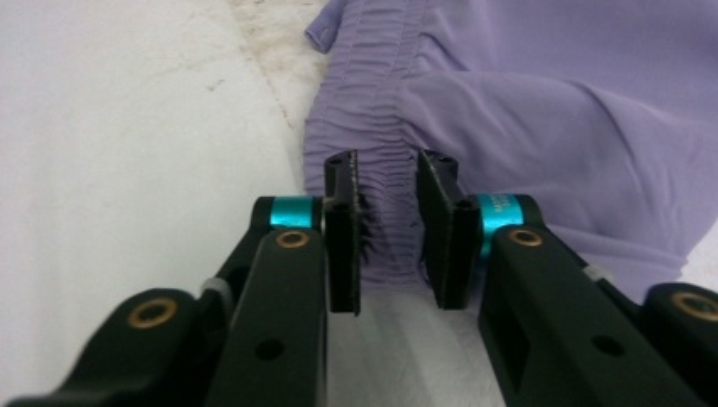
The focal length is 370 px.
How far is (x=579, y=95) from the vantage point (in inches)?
4.76

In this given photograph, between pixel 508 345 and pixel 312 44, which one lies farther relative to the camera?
pixel 312 44

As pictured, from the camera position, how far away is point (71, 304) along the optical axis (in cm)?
10.4

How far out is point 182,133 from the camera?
13.3 cm

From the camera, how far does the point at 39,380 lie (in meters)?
0.095

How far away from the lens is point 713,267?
3.98 inches

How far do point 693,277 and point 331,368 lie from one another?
0.102m

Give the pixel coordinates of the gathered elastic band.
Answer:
[373, 94]

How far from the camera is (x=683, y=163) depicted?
111 millimetres

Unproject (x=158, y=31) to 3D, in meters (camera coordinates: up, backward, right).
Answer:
(0.074, -0.158, -0.087)

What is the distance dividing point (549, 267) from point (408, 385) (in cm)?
5.1

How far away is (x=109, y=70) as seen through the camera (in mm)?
147

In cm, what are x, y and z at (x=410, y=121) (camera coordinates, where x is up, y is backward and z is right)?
(2.7, -12.2, 1.7)

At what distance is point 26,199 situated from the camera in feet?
0.395

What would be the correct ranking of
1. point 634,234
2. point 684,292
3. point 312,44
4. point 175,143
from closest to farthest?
point 684,292
point 634,234
point 175,143
point 312,44

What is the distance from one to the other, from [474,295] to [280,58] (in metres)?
0.119

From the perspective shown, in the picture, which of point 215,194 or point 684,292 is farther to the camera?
point 215,194

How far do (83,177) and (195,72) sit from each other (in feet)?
0.186
